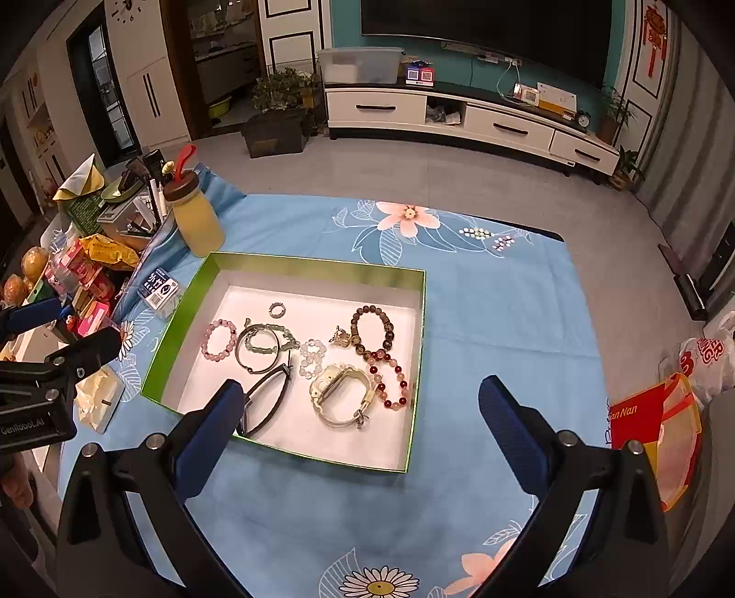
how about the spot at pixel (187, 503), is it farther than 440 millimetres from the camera no
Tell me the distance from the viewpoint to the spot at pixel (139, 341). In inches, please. 13.0 inches
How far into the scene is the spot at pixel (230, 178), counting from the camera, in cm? 145.4 centimetres
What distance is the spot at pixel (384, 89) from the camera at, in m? 1.289 metres
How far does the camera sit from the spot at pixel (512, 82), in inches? 49.6 inches
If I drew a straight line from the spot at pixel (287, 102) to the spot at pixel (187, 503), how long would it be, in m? 2.038 metres
